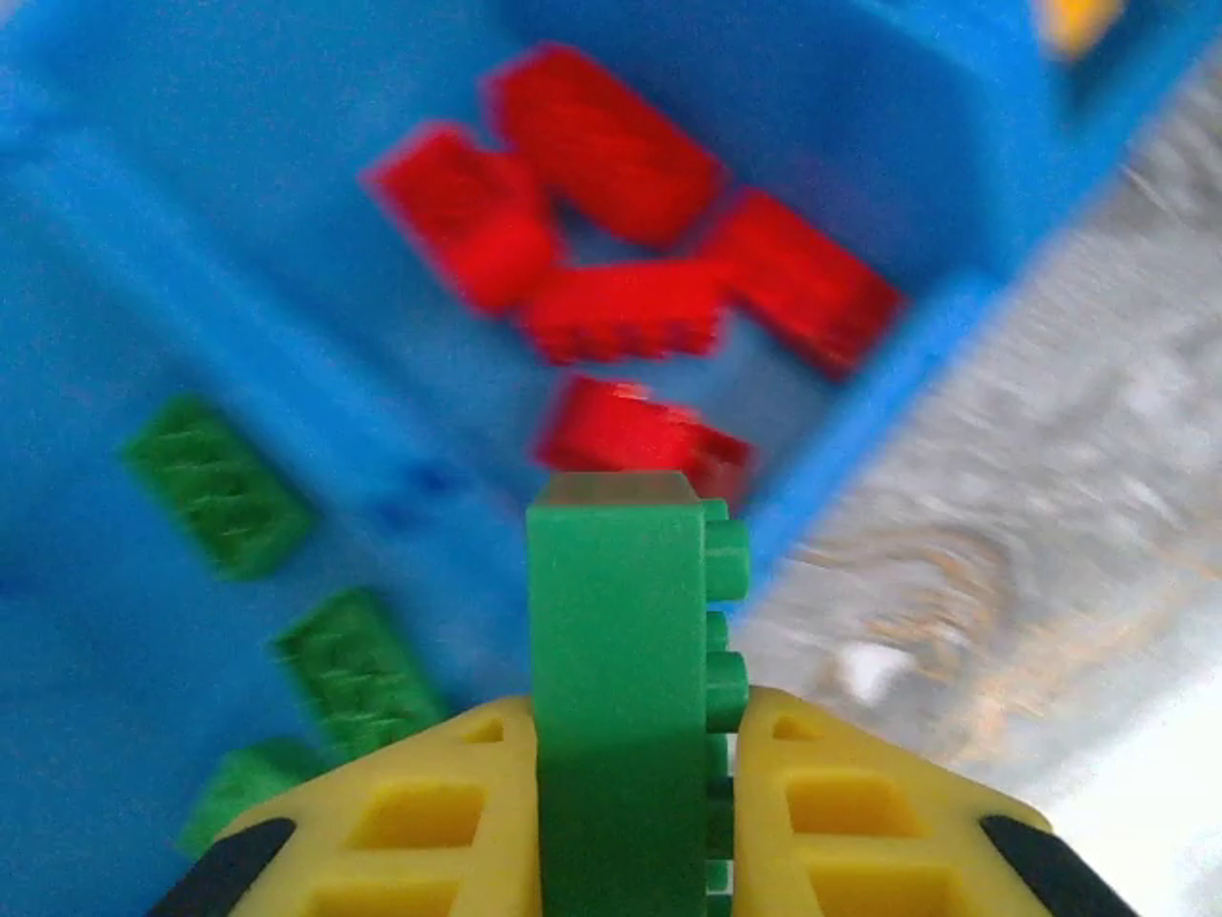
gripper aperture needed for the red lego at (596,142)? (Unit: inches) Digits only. 1.6
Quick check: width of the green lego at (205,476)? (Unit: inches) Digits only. 1.3
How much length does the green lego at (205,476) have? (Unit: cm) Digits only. 6.7
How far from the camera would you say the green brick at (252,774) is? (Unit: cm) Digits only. 22.4
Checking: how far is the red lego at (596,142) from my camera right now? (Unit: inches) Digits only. 9.6
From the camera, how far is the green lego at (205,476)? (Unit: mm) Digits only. 257
